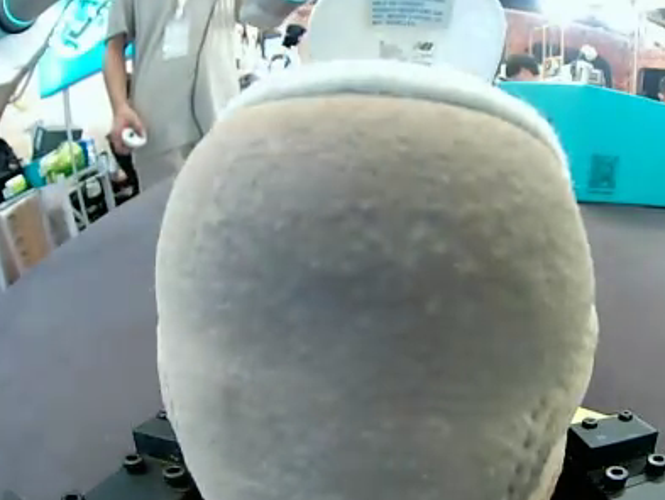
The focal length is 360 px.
farther one between point column 560, row 121 and point column 456, row 473: point column 560, row 121
nearer to lens (point column 225, row 94 / point column 205, row 227): point column 205, row 227
estimated 3D distance, point column 205, row 227 to point column 127, row 219: 46.4cm
point column 127, row 219 camera distance: 43.1cm
more remote of point column 246, row 261 and point column 168, row 434: point column 168, row 434
